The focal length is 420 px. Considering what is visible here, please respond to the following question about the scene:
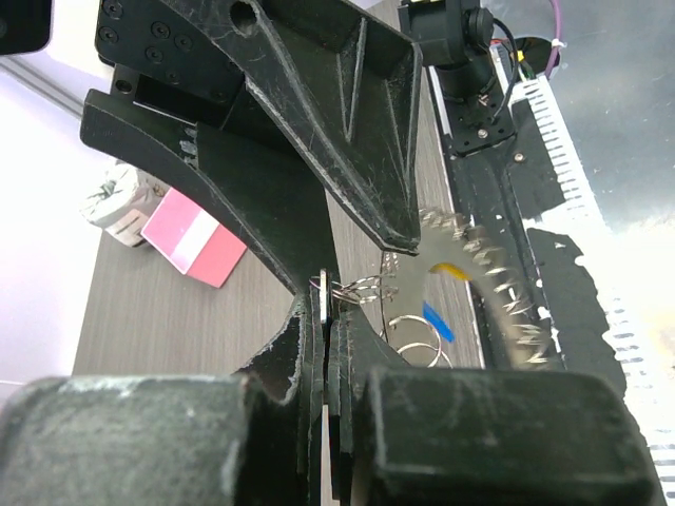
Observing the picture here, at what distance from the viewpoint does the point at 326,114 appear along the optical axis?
0.124 meters

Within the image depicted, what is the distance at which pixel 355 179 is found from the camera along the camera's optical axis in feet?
0.394

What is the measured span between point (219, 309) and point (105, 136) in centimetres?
47.6

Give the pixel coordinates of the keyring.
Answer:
(496, 296)

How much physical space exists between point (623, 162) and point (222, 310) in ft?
1.720

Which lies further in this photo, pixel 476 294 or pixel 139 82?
pixel 476 294

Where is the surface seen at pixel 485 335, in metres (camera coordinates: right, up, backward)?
(0.148, -0.081, -0.417)

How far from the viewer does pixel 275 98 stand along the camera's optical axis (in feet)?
0.402

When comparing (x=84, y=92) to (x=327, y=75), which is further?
(x=84, y=92)

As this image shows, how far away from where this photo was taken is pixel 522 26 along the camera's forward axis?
525 mm

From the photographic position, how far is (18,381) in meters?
0.673

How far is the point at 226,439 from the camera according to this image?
0.031m

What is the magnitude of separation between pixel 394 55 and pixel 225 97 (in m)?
0.067

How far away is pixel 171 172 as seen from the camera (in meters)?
0.160

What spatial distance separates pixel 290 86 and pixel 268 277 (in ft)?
1.569

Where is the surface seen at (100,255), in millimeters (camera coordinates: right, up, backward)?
(-473, -1, -816)

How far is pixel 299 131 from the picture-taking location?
123 millimetres

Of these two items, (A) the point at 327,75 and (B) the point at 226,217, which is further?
(B) the point at 226,217
